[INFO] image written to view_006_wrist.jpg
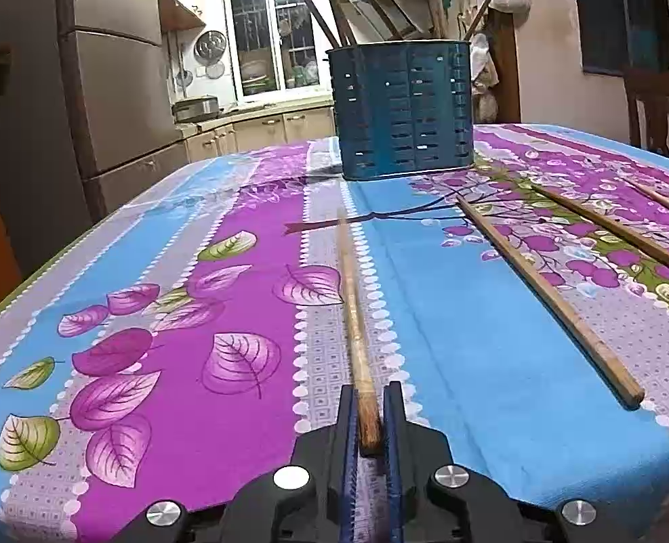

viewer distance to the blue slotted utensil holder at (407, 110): 401 mm
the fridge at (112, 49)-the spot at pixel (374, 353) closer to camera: the spot at pixel (374, 353)
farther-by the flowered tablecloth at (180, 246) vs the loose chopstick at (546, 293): 150 mm
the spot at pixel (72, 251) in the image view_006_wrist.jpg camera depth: 378 mm
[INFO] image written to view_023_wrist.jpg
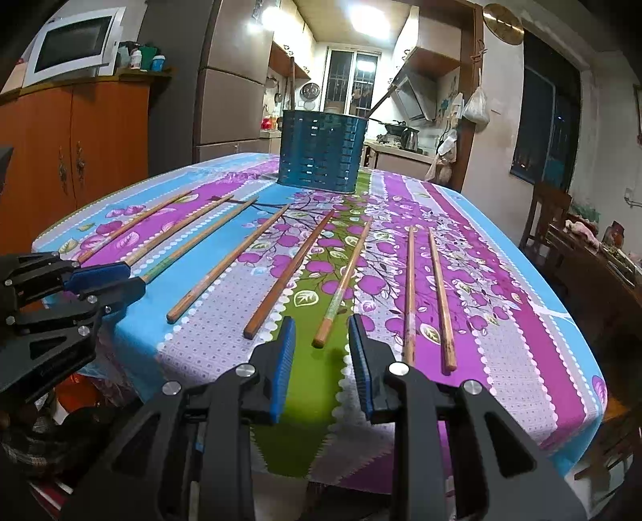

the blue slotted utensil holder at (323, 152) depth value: 394 mm
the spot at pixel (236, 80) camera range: 889 mm
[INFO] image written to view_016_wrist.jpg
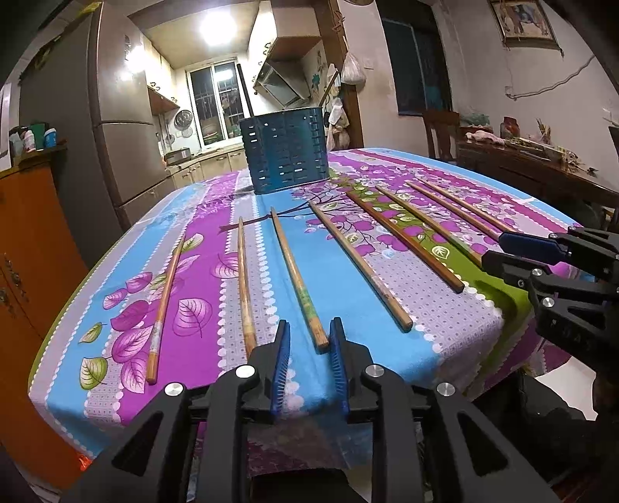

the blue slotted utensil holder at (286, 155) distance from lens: 387 mm
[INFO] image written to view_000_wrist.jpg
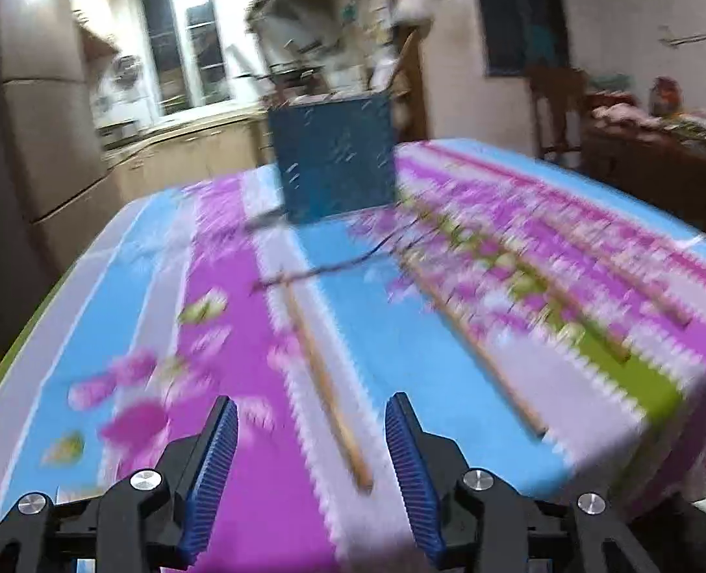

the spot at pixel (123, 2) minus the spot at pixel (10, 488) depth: 2324 mm
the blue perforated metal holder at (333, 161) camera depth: 444 mm
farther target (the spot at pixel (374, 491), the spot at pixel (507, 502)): the spot at pixel (374, 491)
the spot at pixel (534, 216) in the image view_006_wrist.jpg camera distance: 276 mm
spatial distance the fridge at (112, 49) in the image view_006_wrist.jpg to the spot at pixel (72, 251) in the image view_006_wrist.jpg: 791 mm
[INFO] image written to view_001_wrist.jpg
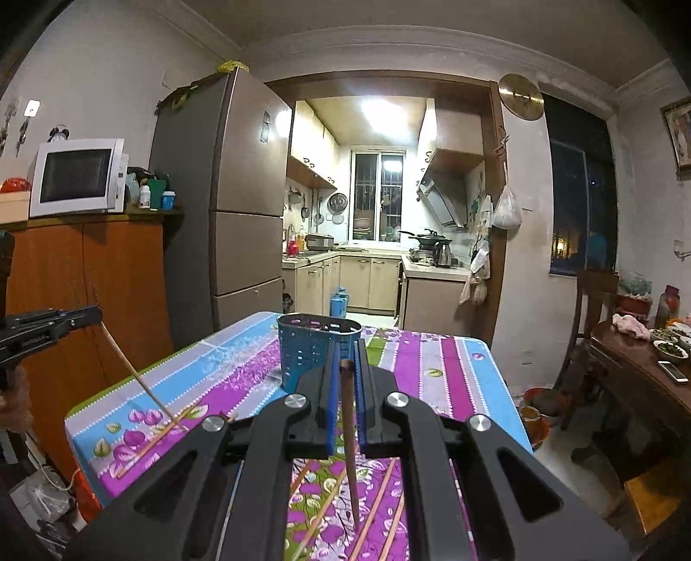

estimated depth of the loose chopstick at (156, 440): 278 mm
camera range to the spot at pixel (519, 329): 1439 mm
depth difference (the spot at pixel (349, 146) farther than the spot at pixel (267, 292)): 2141 mm
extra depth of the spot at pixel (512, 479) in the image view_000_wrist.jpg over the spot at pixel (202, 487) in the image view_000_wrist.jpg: 84 mm
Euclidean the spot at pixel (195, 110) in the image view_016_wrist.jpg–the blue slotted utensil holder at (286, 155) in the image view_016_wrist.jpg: 3561 mm
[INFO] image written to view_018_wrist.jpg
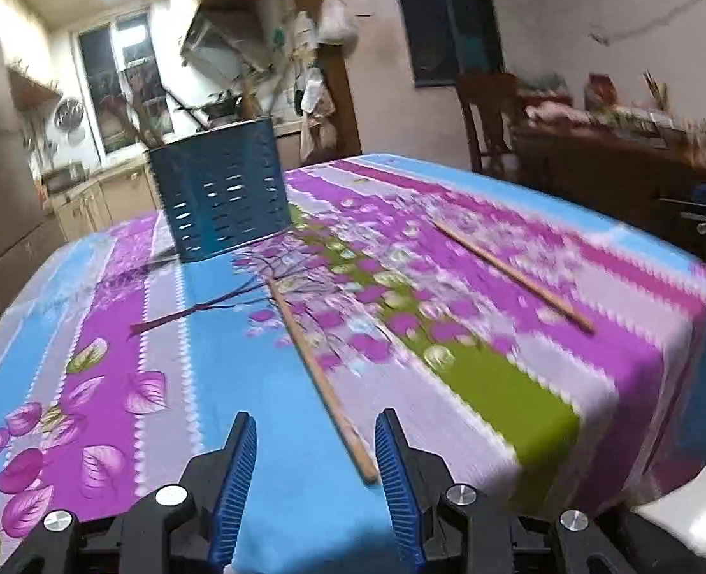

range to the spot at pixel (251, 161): 419 mm
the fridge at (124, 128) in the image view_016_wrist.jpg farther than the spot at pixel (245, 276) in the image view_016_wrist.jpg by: 478 mm
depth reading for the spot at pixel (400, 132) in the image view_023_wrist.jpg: 1985 mm
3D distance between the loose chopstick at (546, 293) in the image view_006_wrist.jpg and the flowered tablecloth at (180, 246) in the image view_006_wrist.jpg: 270 mm
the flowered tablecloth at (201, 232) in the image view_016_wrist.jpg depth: 305 mm
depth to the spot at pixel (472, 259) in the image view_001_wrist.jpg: 1902 mm
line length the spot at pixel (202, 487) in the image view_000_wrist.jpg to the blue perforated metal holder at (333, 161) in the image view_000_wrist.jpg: 414 mm
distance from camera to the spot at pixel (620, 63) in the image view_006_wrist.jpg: 1530 mm
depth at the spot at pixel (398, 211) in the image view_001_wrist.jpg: 3666 mm
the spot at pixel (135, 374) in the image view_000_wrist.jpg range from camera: 252 mm
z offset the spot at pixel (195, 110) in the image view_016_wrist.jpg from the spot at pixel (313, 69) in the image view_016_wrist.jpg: 1022 mm
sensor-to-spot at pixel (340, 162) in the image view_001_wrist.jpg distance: 3581 mm
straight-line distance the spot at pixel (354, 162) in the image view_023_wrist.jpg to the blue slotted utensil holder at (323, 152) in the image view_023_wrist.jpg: 57 mm
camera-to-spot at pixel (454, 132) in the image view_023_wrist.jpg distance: 1311 mm
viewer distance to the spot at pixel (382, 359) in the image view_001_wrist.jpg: 632 mm
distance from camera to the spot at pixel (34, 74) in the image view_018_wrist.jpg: 1669 mm
